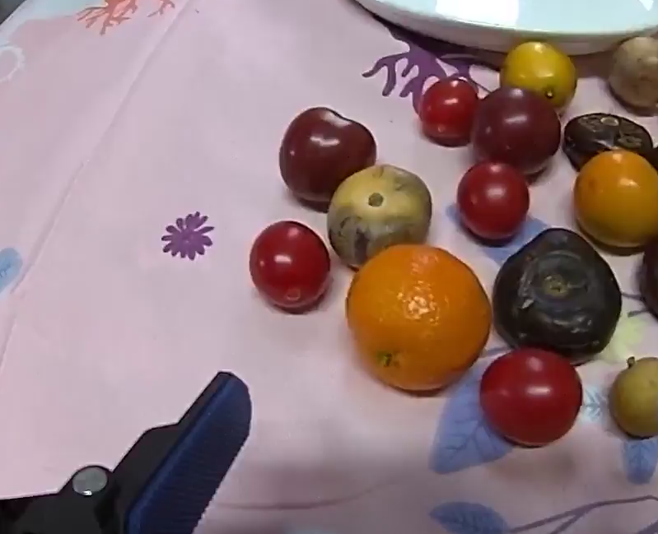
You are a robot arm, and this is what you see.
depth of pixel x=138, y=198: 25.3 centimeters
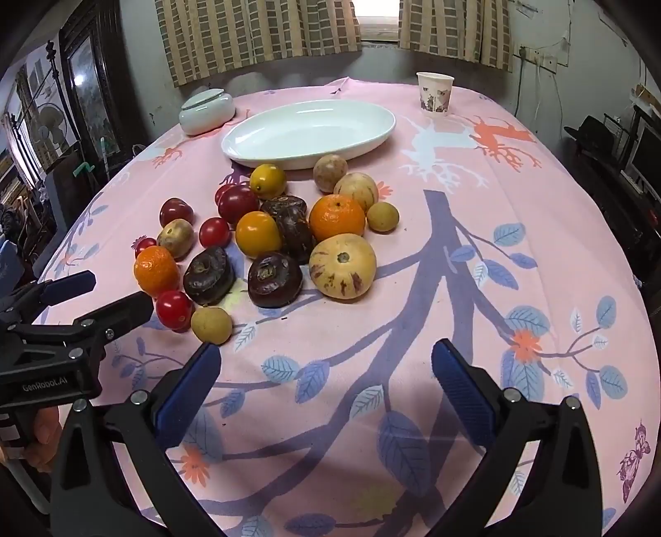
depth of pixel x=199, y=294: 17.5 centimeters
